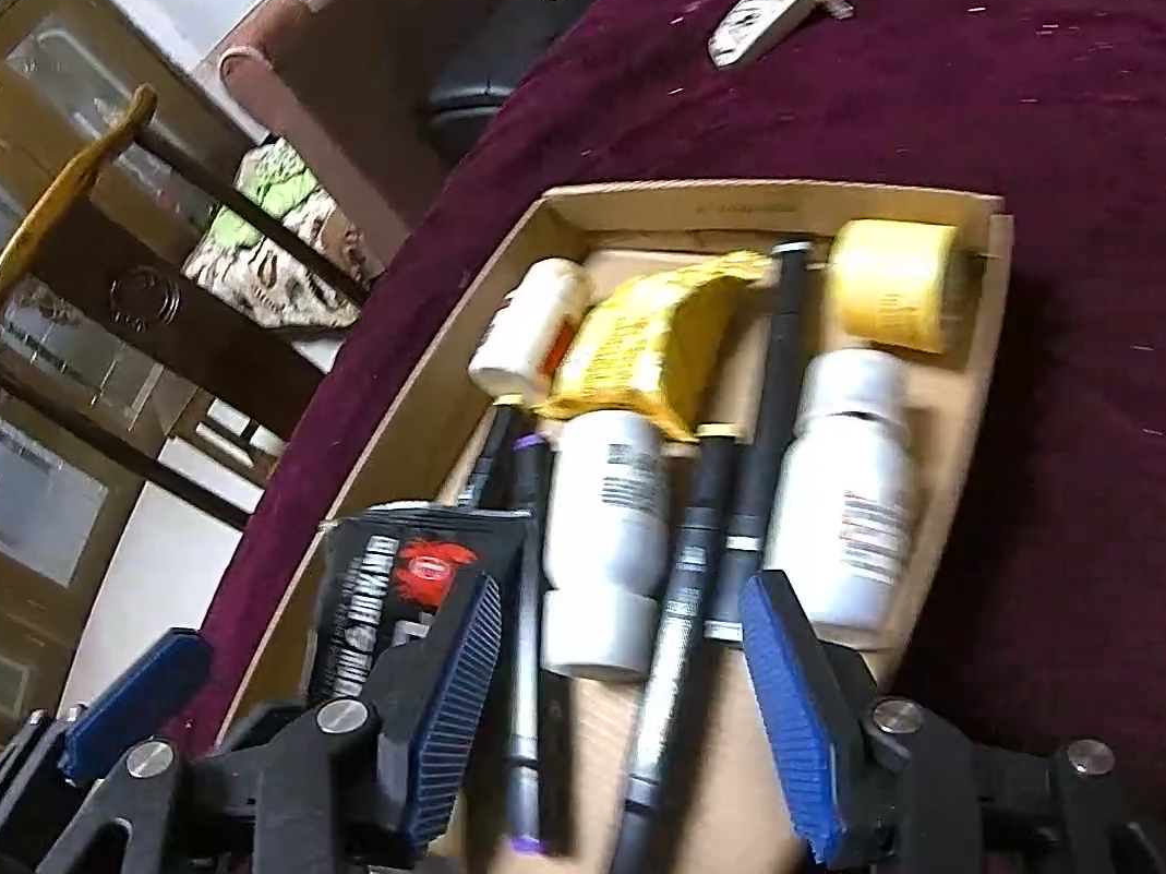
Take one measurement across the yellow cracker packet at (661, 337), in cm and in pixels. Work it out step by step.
True size ~ 4.9 cm
Edge pixels: (593, 307), (715, 362)
Apparent size = sqrt((715 - 593)**2 + (362 - 307)**2) = 134 px
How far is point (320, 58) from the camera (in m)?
1.051
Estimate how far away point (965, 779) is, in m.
0.063
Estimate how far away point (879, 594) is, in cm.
14.4
